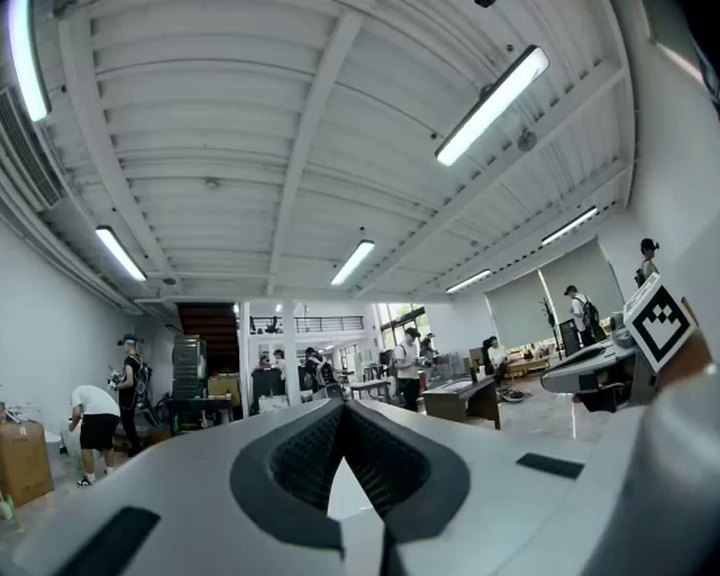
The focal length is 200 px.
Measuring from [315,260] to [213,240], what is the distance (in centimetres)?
155.4

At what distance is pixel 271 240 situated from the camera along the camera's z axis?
2.461 m

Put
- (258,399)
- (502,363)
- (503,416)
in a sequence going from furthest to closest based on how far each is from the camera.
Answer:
(502,363), (258,399), (503,416)

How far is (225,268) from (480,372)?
3891 millimetres

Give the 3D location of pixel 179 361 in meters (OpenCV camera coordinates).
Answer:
(-3.170, 1.259, 2.543)

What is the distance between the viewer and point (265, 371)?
319.6 centimetres

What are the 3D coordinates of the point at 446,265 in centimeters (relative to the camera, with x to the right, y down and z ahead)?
(185.5, -49.0, 412.9)

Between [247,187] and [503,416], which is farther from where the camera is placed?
[503,416]

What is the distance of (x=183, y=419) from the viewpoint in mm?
2057

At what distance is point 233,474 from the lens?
6.6cm

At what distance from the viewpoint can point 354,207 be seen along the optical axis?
219.7 cm

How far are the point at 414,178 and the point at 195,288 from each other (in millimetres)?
3818

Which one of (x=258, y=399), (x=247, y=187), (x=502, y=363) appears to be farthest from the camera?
(x=502, y=363)

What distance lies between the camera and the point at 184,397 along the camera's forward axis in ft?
7.671

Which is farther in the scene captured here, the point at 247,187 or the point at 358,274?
the point at 358,274

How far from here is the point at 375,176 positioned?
183.8 cm

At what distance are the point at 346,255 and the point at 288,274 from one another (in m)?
1.165

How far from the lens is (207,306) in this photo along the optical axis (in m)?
3.321

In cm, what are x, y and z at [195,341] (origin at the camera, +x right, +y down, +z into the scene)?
(-297.9, 94.2, 282.0)

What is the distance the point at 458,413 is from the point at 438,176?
2.395 metres

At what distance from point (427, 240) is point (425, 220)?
0.997 feet

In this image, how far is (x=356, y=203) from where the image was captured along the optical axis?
7.011 ft

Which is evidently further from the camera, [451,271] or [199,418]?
[451,271]
